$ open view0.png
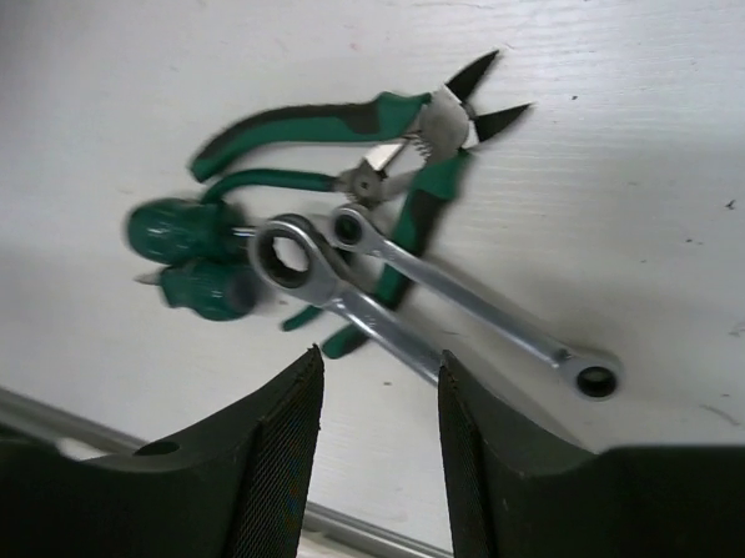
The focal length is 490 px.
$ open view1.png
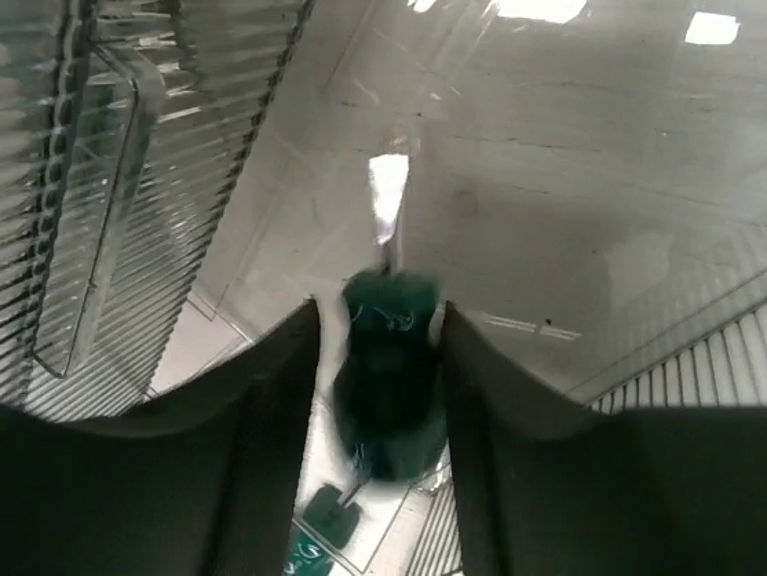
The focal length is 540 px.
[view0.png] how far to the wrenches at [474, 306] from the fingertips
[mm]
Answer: roughly 74 mm
